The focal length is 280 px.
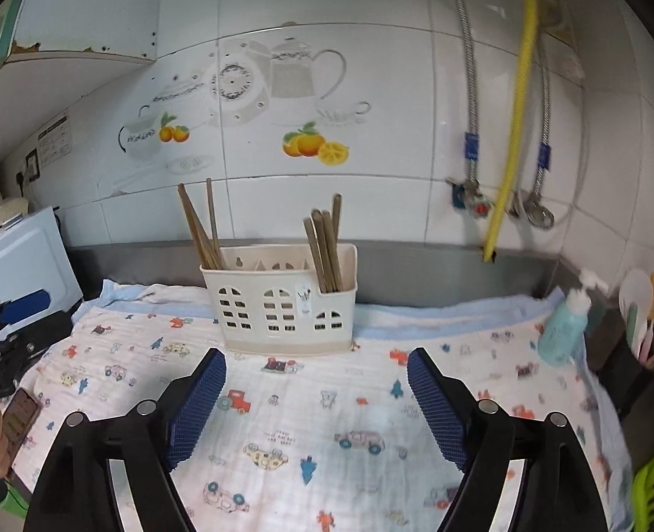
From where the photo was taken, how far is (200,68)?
12.93 inches

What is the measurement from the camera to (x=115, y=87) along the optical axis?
32.7cm

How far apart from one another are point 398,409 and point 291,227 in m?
0.322

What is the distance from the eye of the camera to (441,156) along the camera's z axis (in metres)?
0.382

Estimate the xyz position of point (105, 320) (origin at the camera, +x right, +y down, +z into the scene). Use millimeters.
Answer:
(-447, 106, 420)

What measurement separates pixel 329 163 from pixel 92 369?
51.7 cm

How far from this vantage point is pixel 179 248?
0.460m

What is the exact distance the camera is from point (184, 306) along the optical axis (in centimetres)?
46.7

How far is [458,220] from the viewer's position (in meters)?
0.428

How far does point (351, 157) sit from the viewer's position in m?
0.396

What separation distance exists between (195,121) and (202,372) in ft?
1.429

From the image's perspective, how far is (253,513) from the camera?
0.179m

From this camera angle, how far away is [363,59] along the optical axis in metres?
0.320

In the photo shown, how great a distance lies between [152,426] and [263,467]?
0.783 feet

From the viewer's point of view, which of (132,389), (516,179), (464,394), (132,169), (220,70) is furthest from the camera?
(132,169)

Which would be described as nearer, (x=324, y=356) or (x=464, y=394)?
(x=464, y=394)

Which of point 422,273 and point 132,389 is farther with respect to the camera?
point 422,273

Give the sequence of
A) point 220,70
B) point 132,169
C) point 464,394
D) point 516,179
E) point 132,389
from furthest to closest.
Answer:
point 132,169 > point 516,179 > point 220,70 > point 132,389 > point 464,394

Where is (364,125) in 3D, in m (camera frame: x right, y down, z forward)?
(0.057, -0.208, 0.371)

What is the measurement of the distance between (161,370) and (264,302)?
0.656 feet

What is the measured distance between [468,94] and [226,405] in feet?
1.837

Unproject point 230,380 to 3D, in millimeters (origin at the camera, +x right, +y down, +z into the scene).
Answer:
(-129, 153, 334)

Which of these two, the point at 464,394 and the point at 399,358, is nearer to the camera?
the point at 464,394
